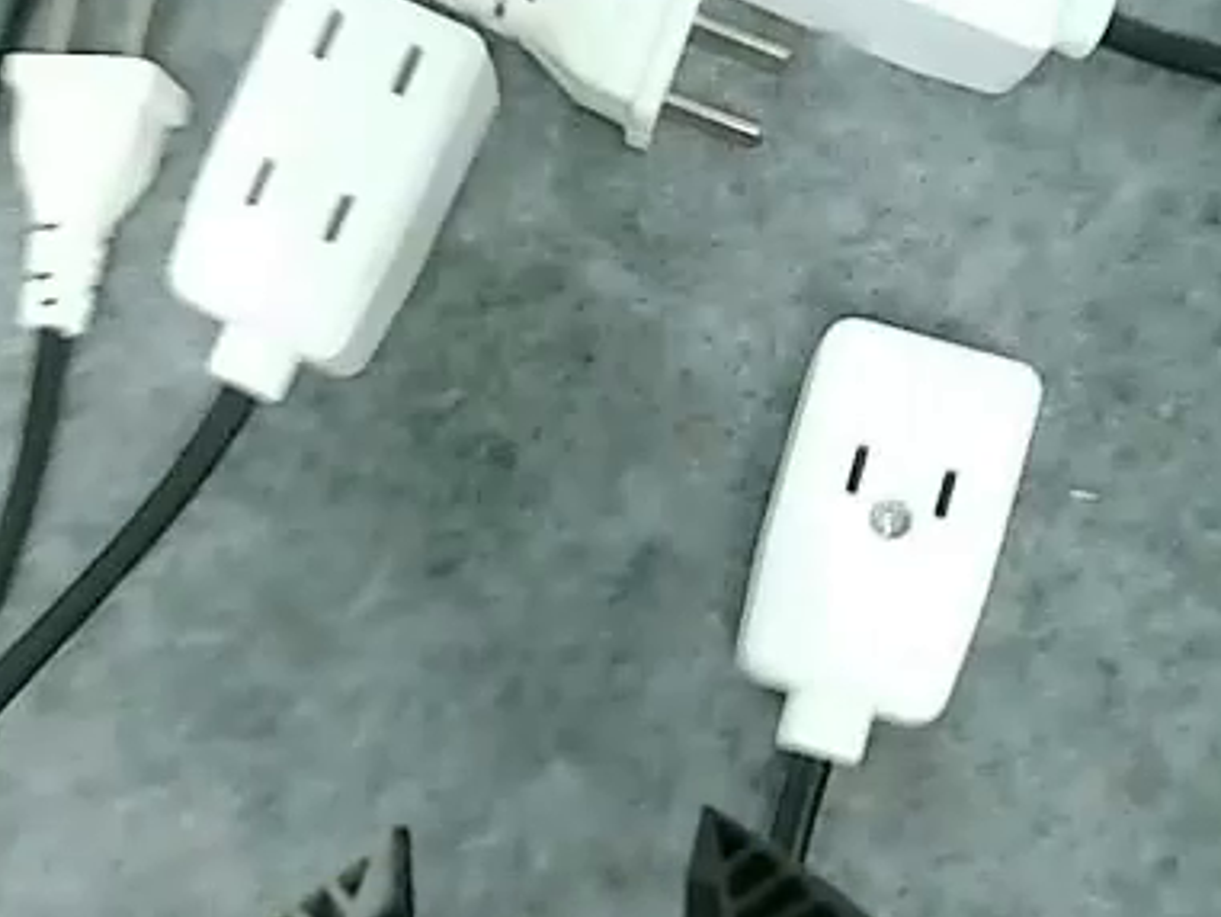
Tip to tip, the white two-outlet socket block seen at (902, 472) measures about 5.6 centimetres.
The physical width of the white two-outlet socket block seen at (902, 472) comes out to 3.0 centimetres.
The Euclidean distance from the white two-outlet socket block seen at (902, 472) to the two-prong plug seen at (97, 113) measures 11.8 centimetres.
Relative to the camera, the white two-outlet socket block seen at (902, 472) sits at a depth of 19.1 centimetres.
